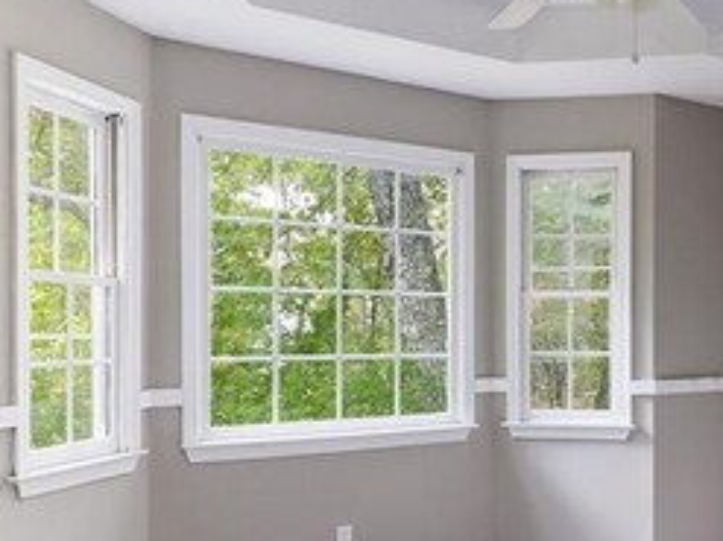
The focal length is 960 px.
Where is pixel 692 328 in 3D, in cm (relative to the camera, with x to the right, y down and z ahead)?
(163, 29, 452)

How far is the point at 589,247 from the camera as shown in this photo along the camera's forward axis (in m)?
4.61

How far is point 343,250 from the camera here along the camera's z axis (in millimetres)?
4393

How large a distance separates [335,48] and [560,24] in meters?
0.95

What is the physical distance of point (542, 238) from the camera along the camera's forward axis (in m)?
4.66

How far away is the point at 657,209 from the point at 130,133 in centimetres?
234

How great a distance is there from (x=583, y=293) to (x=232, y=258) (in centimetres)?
166

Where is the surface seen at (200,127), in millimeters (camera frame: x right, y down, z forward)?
(-615, -565, 4044)

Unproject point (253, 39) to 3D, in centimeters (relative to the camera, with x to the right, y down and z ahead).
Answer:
(-39, -89, 391)

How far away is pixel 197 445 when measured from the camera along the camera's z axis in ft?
13.0

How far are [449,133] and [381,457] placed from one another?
1550mm

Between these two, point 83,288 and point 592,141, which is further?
point 592,141

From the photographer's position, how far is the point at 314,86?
14.0 feet

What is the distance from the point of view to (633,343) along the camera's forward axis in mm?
4453

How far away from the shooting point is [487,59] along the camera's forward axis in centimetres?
401

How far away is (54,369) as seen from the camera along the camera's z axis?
3526 mm

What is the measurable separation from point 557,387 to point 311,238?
1.39 meters

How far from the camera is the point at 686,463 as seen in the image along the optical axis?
4456 mm

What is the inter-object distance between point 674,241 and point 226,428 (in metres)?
2.24

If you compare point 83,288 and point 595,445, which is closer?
point 83,288

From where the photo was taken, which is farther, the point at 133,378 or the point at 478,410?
the point at 478,410
